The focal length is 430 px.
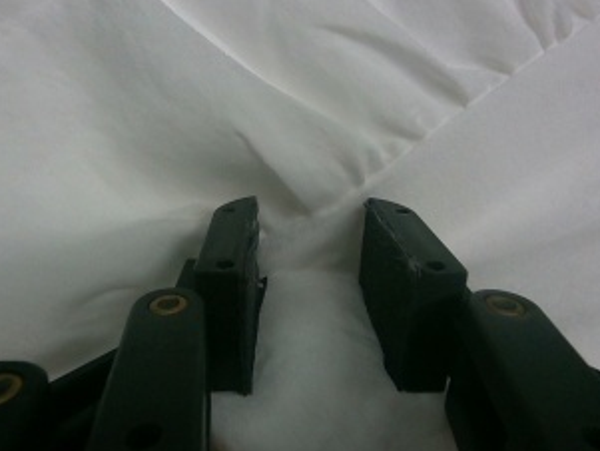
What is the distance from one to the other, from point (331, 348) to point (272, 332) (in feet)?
0.046

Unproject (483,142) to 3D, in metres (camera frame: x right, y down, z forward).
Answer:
(0.060, -0.027, 0.146)

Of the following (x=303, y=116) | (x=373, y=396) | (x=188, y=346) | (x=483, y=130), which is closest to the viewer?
(x=188, y=346)

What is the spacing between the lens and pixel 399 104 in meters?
0.139

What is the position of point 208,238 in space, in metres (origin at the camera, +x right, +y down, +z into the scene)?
(-0.019, 0.003, 0.088)

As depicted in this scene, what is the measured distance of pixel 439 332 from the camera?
3.09 inches

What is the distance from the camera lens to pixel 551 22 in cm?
17.7

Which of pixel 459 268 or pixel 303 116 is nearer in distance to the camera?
pixel 459 268

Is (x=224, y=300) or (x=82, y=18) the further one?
(x=82, y=18)

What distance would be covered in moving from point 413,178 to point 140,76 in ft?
0.276

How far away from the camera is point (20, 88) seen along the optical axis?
0.106 metres

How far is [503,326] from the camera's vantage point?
0.068 metres

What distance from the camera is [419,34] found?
0.486 feet

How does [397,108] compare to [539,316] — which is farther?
[397,108]

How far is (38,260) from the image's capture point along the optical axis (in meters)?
0.097

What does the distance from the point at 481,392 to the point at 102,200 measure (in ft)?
0.303

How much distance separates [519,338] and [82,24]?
12.5cm

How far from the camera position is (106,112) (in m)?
0.111

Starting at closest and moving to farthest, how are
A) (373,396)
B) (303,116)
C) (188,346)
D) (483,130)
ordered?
(188,346), (373,396), (303,116), (483,130)

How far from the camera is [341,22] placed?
0.444 feet

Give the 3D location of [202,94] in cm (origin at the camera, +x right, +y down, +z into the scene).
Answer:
(-2.6, -3.5, 11.4)

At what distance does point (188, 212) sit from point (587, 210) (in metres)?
0.131

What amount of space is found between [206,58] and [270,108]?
22mm
